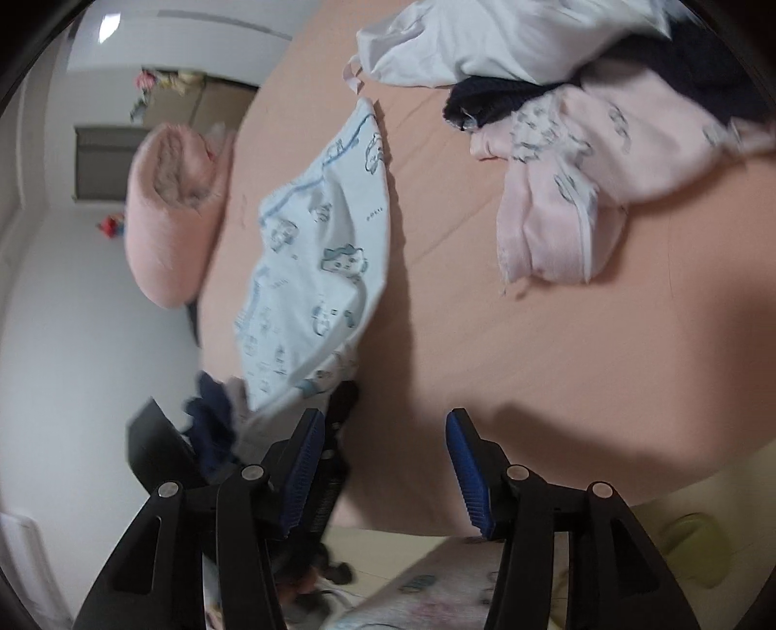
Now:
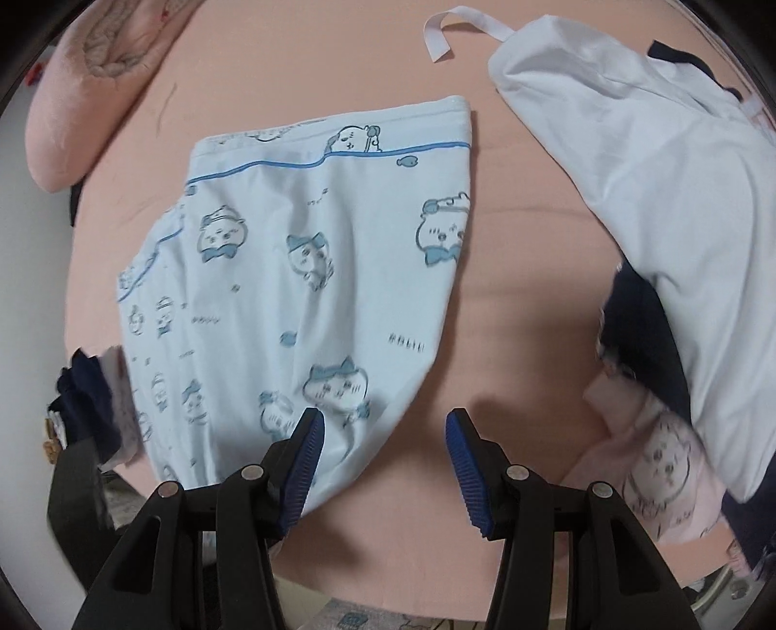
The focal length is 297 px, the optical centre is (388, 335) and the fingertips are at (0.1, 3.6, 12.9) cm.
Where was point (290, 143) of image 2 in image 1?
[306, 176]
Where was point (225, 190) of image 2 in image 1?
[281, 215]
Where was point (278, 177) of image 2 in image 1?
[304, 192]
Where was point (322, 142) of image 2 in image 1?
[320, 164]
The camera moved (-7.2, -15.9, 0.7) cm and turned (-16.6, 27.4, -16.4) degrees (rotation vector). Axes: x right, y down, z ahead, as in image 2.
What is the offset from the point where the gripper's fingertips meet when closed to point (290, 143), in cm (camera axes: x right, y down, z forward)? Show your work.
Match in image 1: (306, 176)
Lens distortion: too large to triangulate
Depth ≈ 16.6 cm
Right of the camera ≈ -6.8 cm
Down from the camera ≈ -13.3 cm
From the fingertips = (right, down, depth) − fingertips = (-6.8, -13.3, 16.6) − (0.1, 3.6, 12.9) = (-6.9, -16.9, 3.7) cm
Would closing now pinch that exact spot? no
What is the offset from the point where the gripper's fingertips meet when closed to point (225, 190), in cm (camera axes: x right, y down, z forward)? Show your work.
Match in image 1: (281, 215)
Lens distortion: large, but it mostly cancels out here
Corrected for the turn = (281, 215) rotated by (16.6, -27.4, 16.4) degrees = (97, -58)
Parallax in y = -58 − 190 = -248 px
Pixels from centre = -58 − 335 = -393 px
Depth = (focal length × move down − pixels from centre × move ahead) / parallax = (297 × (-15.9) − (-393) × 0.7) / (-248) = (-4722.3 − (-275.1)) / (-248) = -4447.2 / (-248) = 17.9 cm
Right of the camera ≈ -12.3 cm
Down from the camera ≈ -10.9 cm
From the fingertips = (right, down, depth) − fingertips = (-12.3, -10.9, 17.9) − (0.1, 3.6, 12.9) = (-12.4, -14.5, 5.0) cm
Would closing now pinch that exact spot? no
